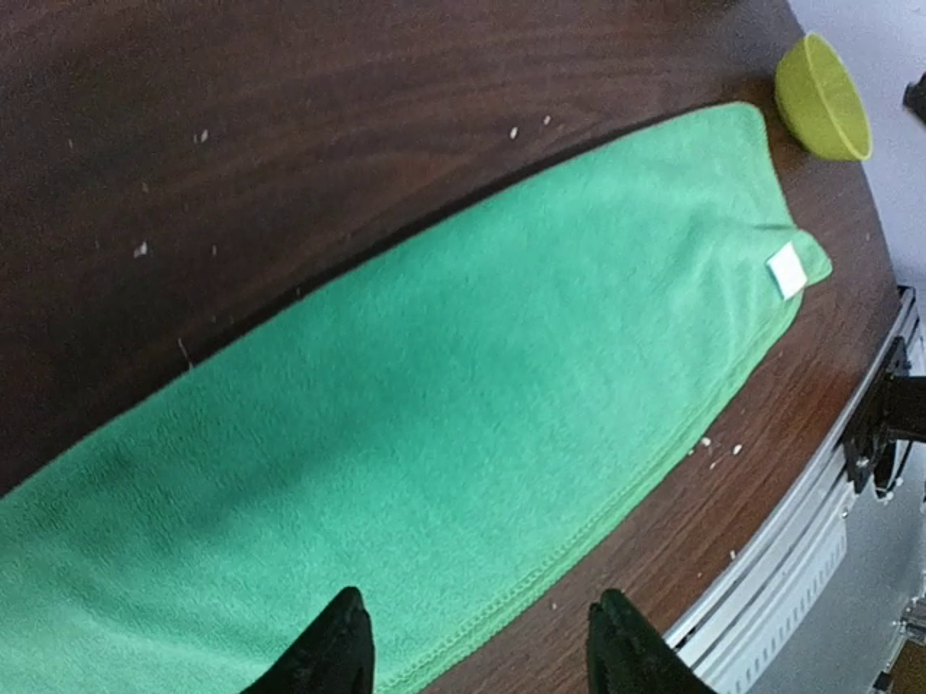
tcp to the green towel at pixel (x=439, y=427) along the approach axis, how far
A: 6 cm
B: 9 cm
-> B
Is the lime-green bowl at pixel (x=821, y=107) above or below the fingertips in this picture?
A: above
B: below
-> A
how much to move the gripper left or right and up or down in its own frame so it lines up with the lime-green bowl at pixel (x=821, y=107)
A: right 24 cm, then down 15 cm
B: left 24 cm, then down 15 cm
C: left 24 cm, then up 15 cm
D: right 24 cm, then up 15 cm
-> D
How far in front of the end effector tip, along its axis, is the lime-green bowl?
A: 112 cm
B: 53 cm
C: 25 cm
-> C
